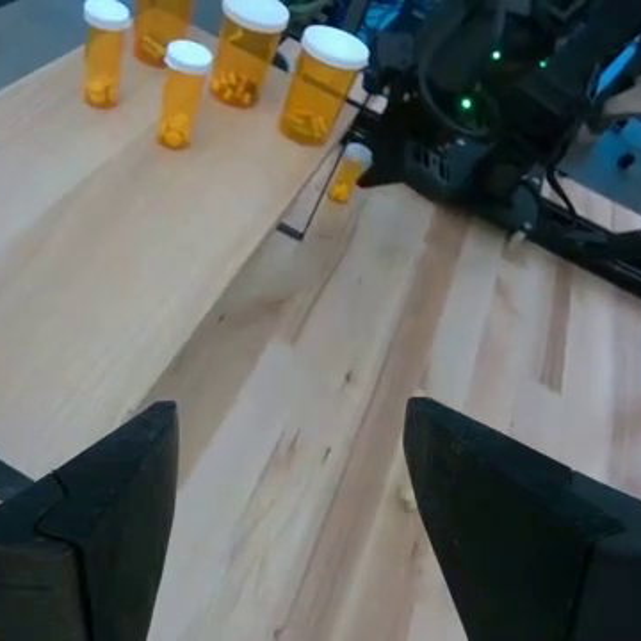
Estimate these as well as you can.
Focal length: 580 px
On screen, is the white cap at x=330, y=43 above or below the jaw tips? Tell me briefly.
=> In the photo, the white cap at x=330, y=43 is above the jaw tips.
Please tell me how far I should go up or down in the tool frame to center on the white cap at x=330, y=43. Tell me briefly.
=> Move the gripper 10.1 cm up.
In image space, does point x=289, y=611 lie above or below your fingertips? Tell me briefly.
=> Point x=289, y=611 appears below the fingertips in the image.
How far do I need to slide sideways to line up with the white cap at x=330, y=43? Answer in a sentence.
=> Measured sideways from the fingers, the position of the white cap at x=330, y=43 is 4.8 cm to the right.
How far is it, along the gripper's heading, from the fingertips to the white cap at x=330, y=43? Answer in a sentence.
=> The gripper's remaining advance to be level with the white cap at x=330, y=43 is 32.0 cm.
